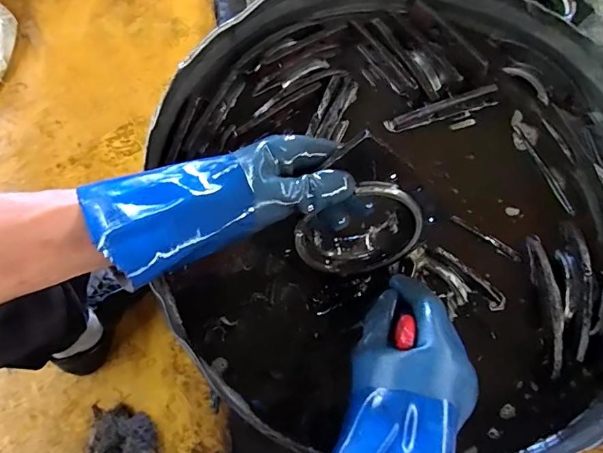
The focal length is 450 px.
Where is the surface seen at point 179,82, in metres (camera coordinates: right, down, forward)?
(-0.143, -0.170, 0.533)

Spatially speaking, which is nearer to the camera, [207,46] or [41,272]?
[41,272]

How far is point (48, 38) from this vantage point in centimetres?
102.8

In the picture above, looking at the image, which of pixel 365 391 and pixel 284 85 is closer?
pixel 365 391

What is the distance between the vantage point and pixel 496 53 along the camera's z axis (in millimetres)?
603

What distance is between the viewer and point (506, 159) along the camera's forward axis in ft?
1.828

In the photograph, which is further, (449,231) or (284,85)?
(284,85)

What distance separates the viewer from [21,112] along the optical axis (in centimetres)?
97.0

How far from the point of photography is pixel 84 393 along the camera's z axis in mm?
788

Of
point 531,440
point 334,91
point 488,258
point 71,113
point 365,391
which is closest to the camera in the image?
point 365,391

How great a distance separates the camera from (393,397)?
0.312 m

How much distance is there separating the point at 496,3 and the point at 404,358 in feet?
1.564

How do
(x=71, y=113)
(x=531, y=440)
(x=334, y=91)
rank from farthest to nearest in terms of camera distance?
(x=71, y=113), (x=334, y=91), (x=531, y=440)

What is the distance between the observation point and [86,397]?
2.583 ft

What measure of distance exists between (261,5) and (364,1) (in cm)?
14.8

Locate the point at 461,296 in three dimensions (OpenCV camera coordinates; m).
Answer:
(0.176, 0.077, 0.496)

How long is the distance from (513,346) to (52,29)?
1.128m

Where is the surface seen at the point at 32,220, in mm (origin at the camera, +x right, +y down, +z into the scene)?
(-188, -4, 315)

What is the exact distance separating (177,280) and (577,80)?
1.794 feet

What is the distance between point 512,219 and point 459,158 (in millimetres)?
97

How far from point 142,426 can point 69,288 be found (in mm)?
352

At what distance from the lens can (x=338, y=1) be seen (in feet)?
2.007

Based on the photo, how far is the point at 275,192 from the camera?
0.348 m
